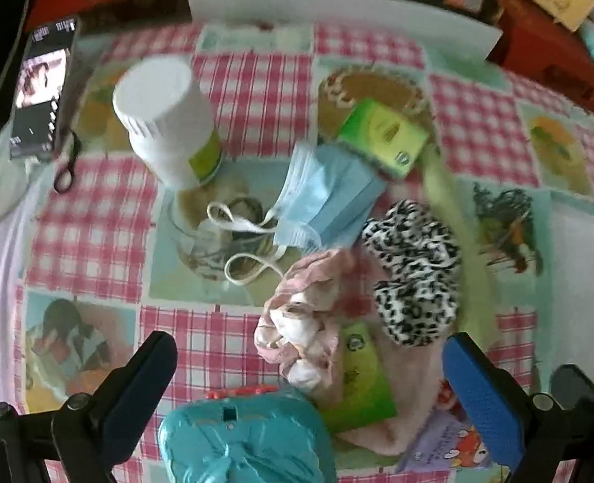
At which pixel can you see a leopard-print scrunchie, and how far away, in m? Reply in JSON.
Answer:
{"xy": [412, 270], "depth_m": 0.175}

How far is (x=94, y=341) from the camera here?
19.6 centimetres

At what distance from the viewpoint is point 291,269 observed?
0.660 ft

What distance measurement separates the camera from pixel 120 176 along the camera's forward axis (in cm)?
23.6

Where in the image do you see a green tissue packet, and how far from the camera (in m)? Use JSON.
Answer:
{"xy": [384, 135], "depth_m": 0.228}

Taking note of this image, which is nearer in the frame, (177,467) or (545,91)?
(177,467)

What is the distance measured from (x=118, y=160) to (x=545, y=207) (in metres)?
0.381

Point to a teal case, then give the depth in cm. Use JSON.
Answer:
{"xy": [252, 462], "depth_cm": 11.1}

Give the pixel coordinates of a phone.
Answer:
[44,91]

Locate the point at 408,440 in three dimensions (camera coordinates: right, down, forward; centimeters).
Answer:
(6.8, 12.4, 16.0)

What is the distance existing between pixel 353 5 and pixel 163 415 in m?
0.442

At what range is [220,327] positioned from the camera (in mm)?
208

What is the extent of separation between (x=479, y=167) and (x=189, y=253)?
0.858 feet

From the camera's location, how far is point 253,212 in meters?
0.235

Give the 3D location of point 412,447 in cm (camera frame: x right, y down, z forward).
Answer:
(8.0, 14.4, 17.6)

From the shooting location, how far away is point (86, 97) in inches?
9.99

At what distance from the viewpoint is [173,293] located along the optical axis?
21.4cm

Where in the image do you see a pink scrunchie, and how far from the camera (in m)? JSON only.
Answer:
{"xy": [303, 328], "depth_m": 0.161}

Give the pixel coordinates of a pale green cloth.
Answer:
(462,238)

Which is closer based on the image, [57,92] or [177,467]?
[177,467]

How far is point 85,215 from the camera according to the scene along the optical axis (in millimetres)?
223

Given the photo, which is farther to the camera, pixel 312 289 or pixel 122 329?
pixel 122 329

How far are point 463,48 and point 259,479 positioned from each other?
0.475m
